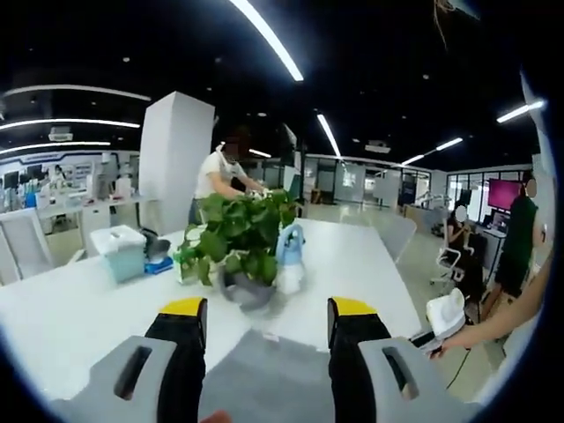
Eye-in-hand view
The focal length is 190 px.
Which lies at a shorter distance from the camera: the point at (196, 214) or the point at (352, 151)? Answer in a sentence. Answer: Between the point at (196, 214) and the point at (352, 151), the one that comes first in depth is the point at (196, 214).
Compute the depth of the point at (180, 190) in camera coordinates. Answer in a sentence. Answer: The point at (180, 190) appears at a camera distance of 2.99 meters.
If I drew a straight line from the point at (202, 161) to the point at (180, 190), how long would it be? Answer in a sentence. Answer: The straight-line distance between the point at (202, 161) and the point at (180, 190) is 0.76 meters.
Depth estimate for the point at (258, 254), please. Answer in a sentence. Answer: From where the picture was taken, the point at (258, 254) is about 0.47 meters away.
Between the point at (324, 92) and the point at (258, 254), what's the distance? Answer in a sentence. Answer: The distance of the point at (324, 92) from the point at (258, 254) is about 3.54 meters.
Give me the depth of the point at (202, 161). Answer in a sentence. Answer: The point at (202, 161) sits 3.36 meters from the camera.
